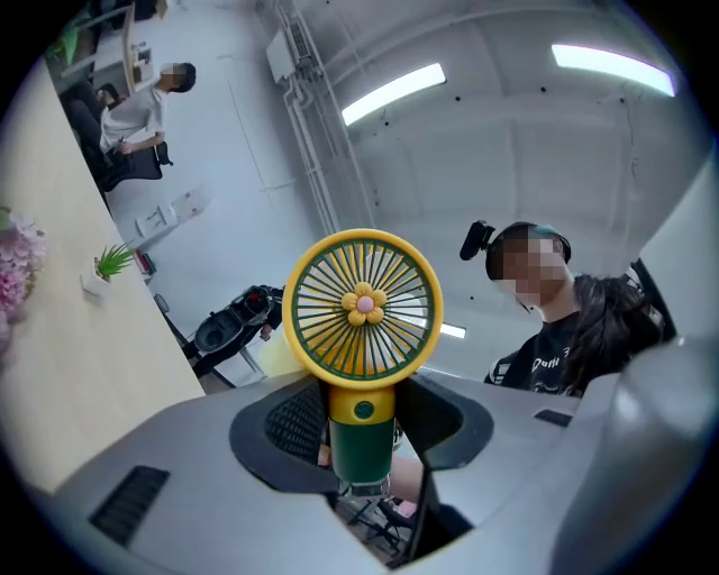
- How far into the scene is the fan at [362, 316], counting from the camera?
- 0.08 meters.
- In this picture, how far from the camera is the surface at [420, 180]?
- 2.38 meters.
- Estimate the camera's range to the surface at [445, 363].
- 3.46 meters.
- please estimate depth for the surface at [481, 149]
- 1.61 meters.
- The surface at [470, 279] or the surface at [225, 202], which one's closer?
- The surface at [225, 202].
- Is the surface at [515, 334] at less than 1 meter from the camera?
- No.
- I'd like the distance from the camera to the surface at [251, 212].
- 2.19 meters.
